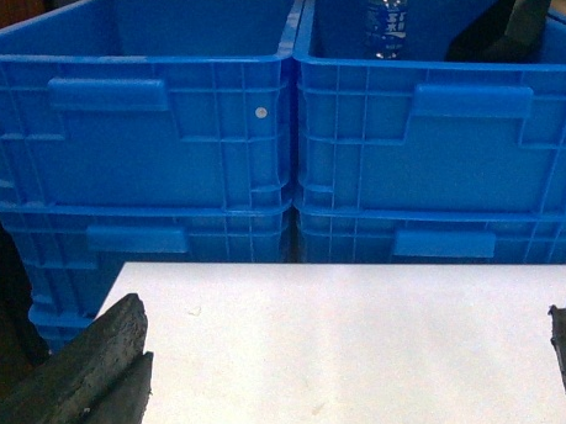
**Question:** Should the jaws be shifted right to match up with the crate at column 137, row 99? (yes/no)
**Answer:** no

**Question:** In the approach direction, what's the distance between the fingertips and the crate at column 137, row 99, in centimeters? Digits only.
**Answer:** 33.8

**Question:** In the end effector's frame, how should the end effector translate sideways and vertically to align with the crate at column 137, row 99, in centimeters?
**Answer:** 15.5 left / 7.3 down

